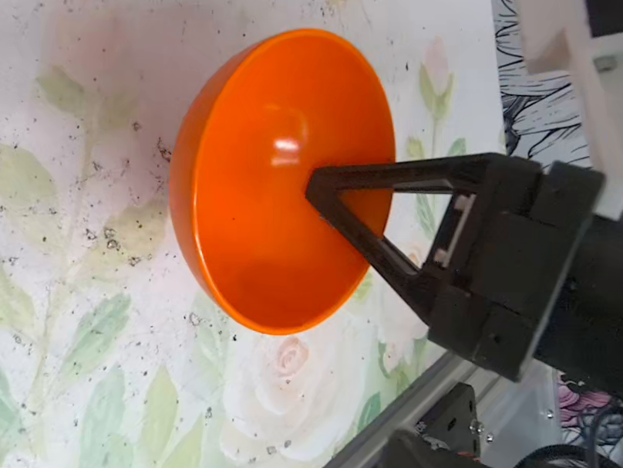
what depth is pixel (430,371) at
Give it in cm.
49.6
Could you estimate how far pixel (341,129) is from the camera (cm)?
26.9
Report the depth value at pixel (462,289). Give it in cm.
20.7
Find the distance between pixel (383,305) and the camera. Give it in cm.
43.5
